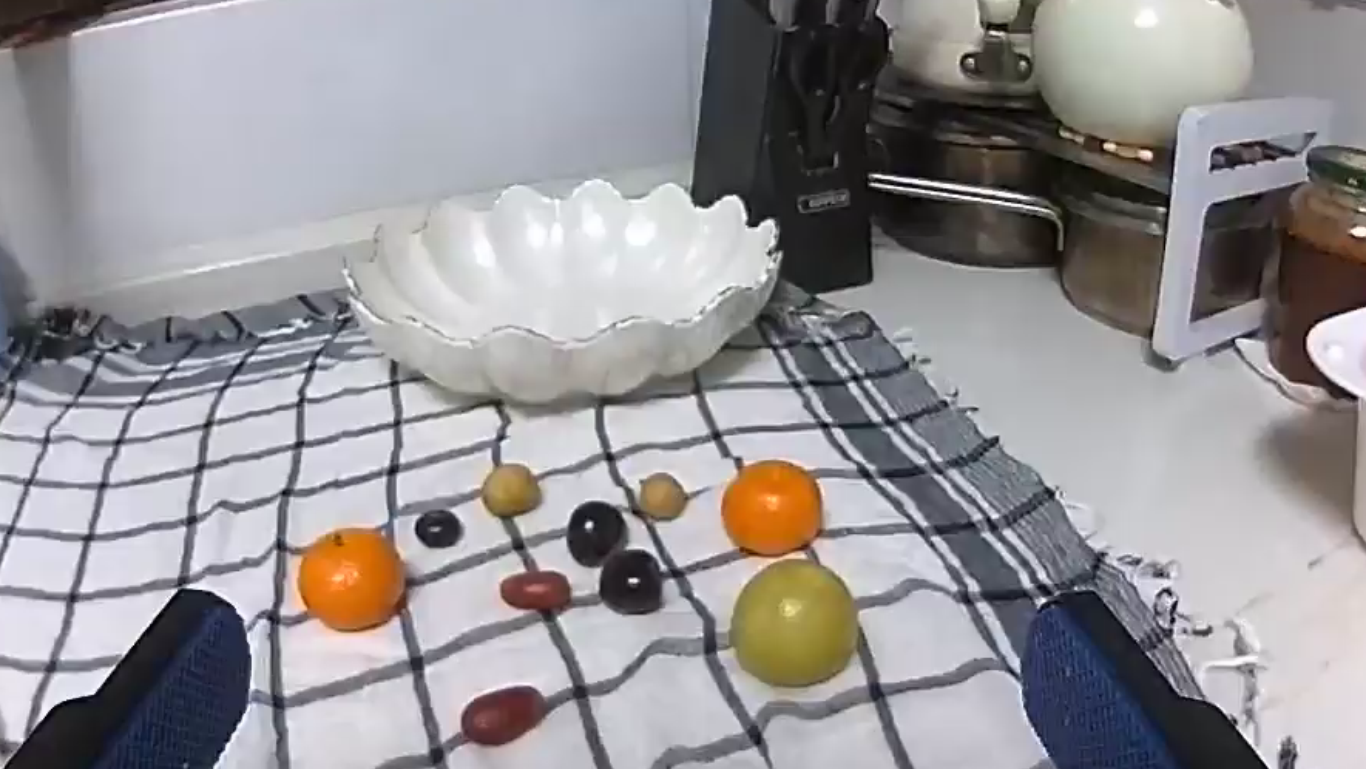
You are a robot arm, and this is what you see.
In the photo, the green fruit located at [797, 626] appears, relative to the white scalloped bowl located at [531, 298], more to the right.
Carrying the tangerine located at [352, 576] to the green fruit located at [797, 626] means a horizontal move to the right in the frame.
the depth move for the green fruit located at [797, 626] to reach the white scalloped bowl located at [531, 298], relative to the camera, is farther
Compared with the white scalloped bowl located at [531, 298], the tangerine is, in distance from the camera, closer.
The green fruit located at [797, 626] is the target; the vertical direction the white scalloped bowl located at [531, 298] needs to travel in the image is down.
